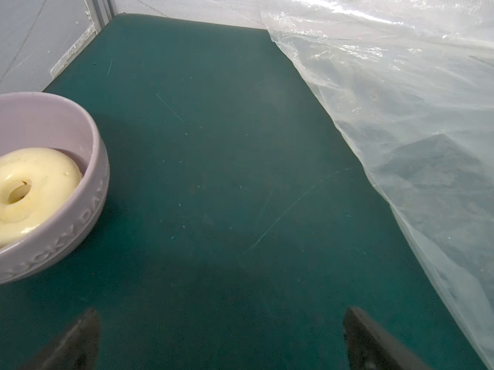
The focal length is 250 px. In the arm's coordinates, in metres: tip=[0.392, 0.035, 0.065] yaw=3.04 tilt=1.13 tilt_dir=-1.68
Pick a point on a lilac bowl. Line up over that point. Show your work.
Lilac bowl: pixel (98, 156)
Going straight down, the gripper lands at: (221, 348)
Error right in the picture ≈ -0.073 m
Error up in the picture ≈ 0.086 m
Picture right, in the arm's axes = (cos(yaw), sin(yaw)) = (cos(3.04), sin(3.04)) = (-0.995, 0.101)
Picture up, in the arm's axes = (-sin(yaw), cos(yaw)) = (-0.101, -0.995)
Move = error right × picture right + error up × picture up = -0.073 × (-0.995, 0.101) + 0.086 × (-0.101, -0.995) = (0.064, -0.093) m
New position = tip + move = (0.392, 0.035) + (0.064, -0.093) = (0.456, -0.058) m
Distance to move = √(0.064² + (-0.093)²) = 0.113 m
Already lined up (within 0.02 m)? 0.113 ≥ 0.02, so no
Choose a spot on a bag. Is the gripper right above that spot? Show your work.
Bag: pixel (444, 164)
Going straight down, the gripper lands at: (221, 348)
Error right in the picture ≈ 0.196 m
Error up in the picture ≈ 0.127 m
Picture right, in the arm's axes = (cos(yaw), sin(yaw)) = (cos(3.04), sin(3.04)) = (-0.995, 0.101)
Picture up, in the arm's axes = (-sin(yaw), cos(yaw)) = (-0.101, -0.995)
Move = error right × picture right + error up × picture up = 0.196 × (-0.995, 0.101) + 0.127 × (-0.101, -0.995) = (-0.208, -0.107) m
New position = tip + move = (0.392, 0.035) + (-0.208, -0.107) = (0.184, -0.072) m
Distance to move = √((-0.208)² + (-0.107)²) = 0.234 m
Lined up (within 0.02 m)? 0.234 ≥ 0.02, so no
